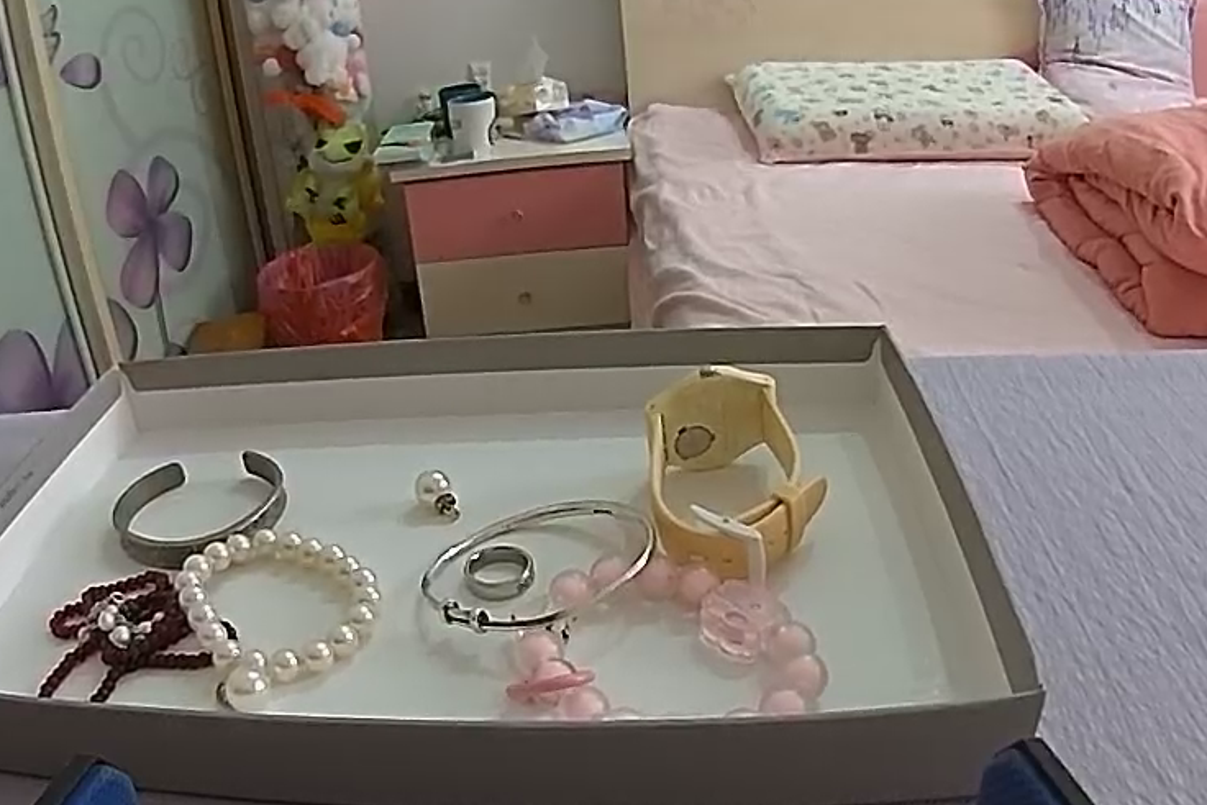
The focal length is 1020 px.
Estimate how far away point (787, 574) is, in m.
0.30
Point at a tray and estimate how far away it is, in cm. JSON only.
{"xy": [894, 581], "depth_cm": 29.7}
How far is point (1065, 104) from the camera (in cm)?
169.3
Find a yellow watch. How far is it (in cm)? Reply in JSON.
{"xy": [712, 418], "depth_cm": 34.7}
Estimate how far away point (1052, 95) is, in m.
1.73
